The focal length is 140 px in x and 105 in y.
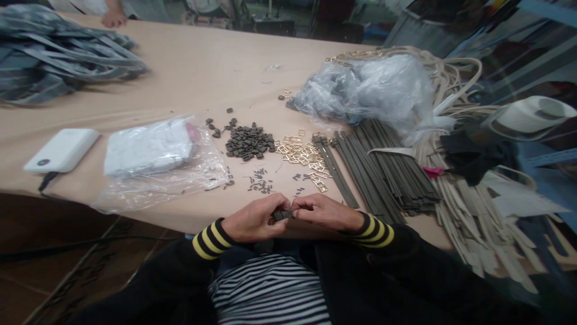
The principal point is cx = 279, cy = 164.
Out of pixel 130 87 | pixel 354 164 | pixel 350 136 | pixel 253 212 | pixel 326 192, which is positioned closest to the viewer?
pixel 253 212

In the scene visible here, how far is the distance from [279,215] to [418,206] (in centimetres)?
28.9

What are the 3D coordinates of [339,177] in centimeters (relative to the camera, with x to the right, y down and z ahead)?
(14.3, 4.1, 34.3)

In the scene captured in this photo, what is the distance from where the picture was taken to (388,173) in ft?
1.092

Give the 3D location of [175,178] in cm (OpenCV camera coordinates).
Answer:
(-23.3, 4.1, 31.9)

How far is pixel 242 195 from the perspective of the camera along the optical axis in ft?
1.010

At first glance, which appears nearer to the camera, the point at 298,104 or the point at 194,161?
the point at 194,161

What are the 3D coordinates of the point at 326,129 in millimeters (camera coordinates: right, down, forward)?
(139, -140, 423)

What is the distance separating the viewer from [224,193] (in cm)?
31.0

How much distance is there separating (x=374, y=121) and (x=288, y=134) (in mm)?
251

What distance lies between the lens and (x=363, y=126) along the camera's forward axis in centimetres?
41.9

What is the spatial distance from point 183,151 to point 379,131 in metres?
0.501

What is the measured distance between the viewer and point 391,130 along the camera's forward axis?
0.383 metres

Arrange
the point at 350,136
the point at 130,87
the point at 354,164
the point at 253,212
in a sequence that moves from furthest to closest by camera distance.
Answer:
the point at 130,87 > the point at 350,136 > the point at 354,164 > the point at 253,212

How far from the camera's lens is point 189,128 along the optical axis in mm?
359

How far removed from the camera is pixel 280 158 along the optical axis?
0.363 m

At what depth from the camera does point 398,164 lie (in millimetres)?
336

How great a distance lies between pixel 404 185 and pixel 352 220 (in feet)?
0.682

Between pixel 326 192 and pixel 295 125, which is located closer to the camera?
pixel 326 192

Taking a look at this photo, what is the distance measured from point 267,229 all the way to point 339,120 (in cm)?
44.4

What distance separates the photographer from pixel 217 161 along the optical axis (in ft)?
1.136

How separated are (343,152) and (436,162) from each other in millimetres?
199
